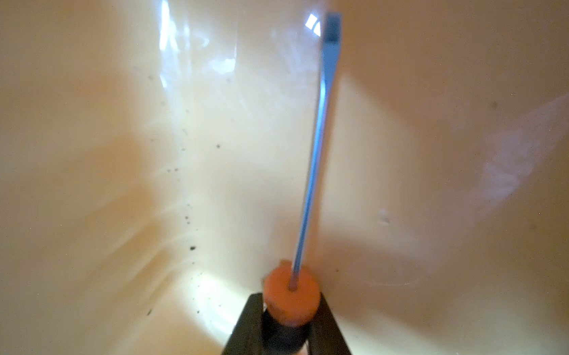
[request] In this picture, how far from the camera is the spot at column 204, row 109 in cm?
[reply] 6.4
[request] What distance is the spot at column 237, row 119 from the camera at in cm?
[reply] 6.4
[request] Can you measure the spot at column 280, row 178 to the spot at column 226, row 103 in cm?
[reply] 2.6
[request] the depth at the spot at column 458, row 222 in cm?
[reply] 6.8
